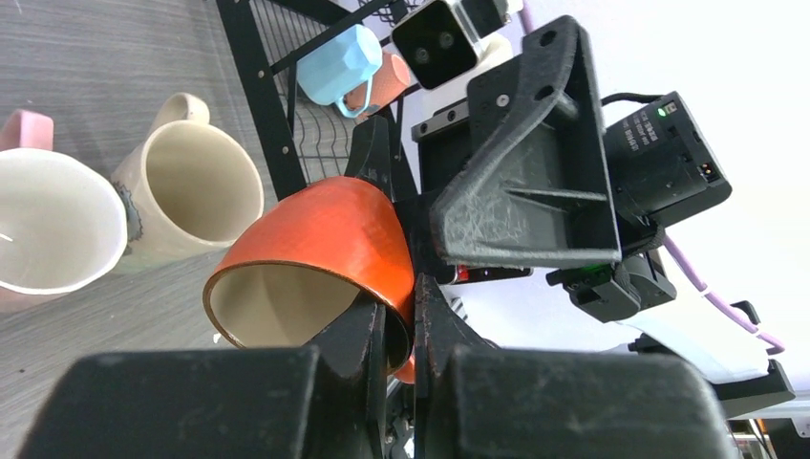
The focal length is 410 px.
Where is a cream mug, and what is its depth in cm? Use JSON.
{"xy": [186, 182], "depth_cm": 34.1}
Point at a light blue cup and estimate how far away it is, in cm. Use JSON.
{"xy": [341, 66], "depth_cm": 56.1}
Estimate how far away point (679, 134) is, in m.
0.204
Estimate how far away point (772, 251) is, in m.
0.633
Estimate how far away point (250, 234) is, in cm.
11.5
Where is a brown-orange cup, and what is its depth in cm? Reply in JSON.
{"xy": [322, 251], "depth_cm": 10.5}
